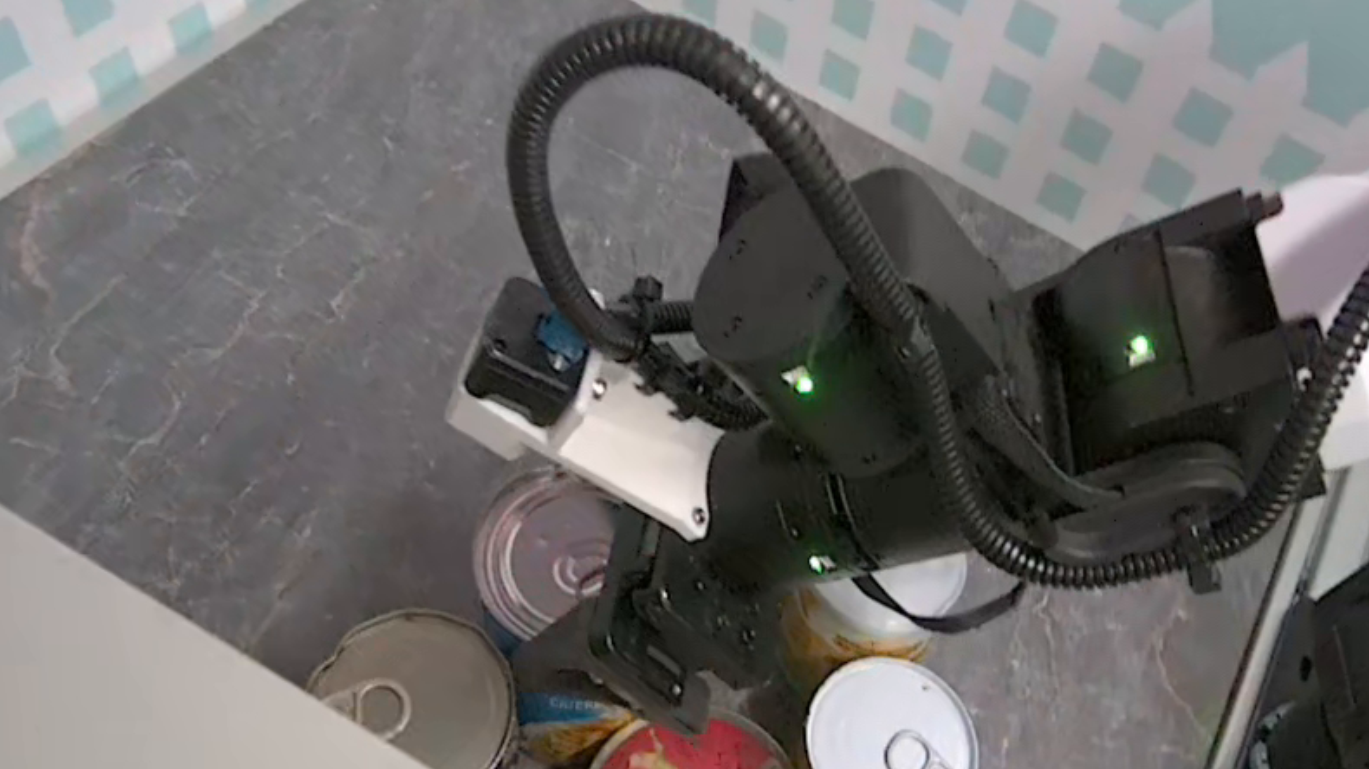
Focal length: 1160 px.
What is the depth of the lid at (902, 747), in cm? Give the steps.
Physical size: about 7.4 cm
Edge pixels: (806, 747), (976, 747)
Size in pixels = 976 - 806 = 170 px
Depth = focal length * physical size / size in pixels = 1160 * 7.4 / 170 = 50.5 cm
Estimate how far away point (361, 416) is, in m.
0.611
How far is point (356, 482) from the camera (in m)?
0.589
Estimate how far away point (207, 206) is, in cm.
66.7
